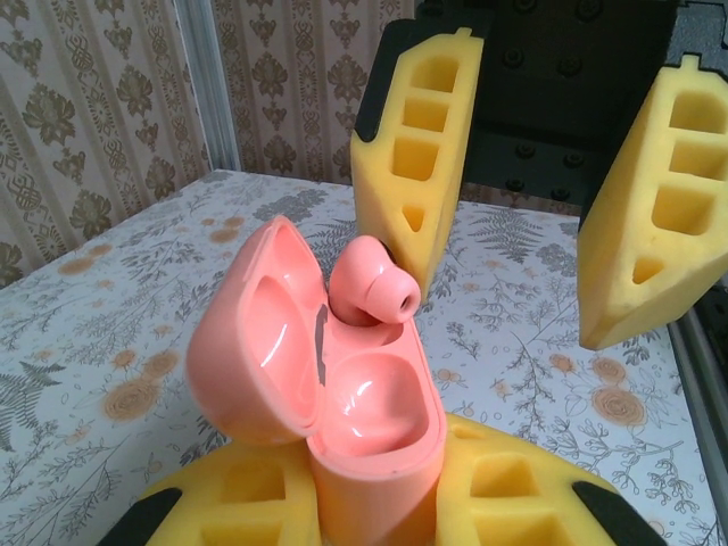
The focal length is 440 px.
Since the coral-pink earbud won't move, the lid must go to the right in the image to meet it.
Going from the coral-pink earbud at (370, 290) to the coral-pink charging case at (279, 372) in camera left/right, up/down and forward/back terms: 13 mm left, 11 mm down and 20 mm back.
